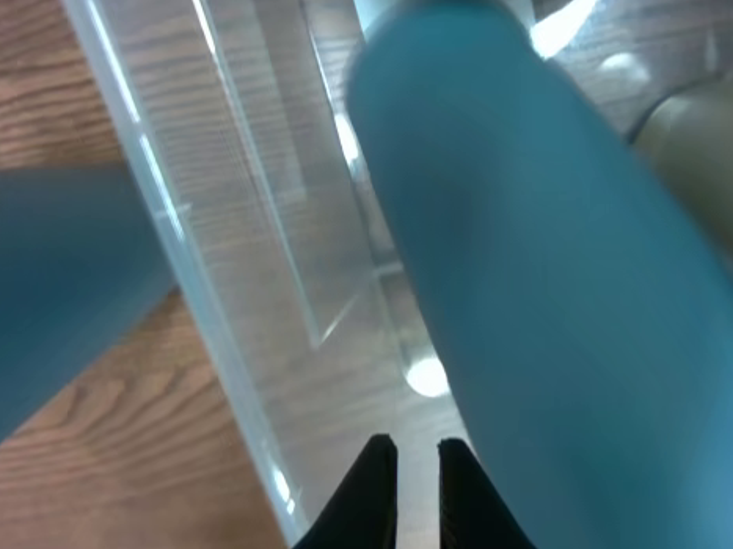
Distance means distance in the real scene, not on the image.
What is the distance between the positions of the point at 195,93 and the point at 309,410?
171 millimetres

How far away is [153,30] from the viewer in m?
0.235

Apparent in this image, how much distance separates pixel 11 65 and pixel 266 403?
20.2 centimetres

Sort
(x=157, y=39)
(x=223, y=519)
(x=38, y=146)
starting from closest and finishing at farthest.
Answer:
(x=157, y=39)
(x=38, y=146)
(x=223, y=519)

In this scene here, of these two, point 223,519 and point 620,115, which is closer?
point 620,115

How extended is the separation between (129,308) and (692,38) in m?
0.254

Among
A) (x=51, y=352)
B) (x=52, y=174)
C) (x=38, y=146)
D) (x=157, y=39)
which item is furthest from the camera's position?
(x=38, y=146)

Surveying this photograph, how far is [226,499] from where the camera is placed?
12.48 inches

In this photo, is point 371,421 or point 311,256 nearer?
point 311,256

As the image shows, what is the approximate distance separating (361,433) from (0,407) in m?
0.181

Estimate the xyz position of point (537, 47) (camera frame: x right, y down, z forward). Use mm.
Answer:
(73, -97, 211)

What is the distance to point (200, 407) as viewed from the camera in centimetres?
29.7

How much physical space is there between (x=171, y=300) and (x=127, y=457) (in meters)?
0.110

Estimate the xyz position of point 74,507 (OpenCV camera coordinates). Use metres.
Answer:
(-0.181, 0.146, 0.336)

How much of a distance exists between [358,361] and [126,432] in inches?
5.81

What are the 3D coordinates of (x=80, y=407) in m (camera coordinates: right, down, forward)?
(-0.163, 0.076, 0.309)

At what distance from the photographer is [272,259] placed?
0.858ft

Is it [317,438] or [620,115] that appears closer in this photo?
[620,115]

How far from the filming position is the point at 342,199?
24.6cm

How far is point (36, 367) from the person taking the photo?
6.12 inches

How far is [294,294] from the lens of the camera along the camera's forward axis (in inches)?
10.46

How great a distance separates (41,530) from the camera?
34.6 cm

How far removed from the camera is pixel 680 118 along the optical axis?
183 millimetres
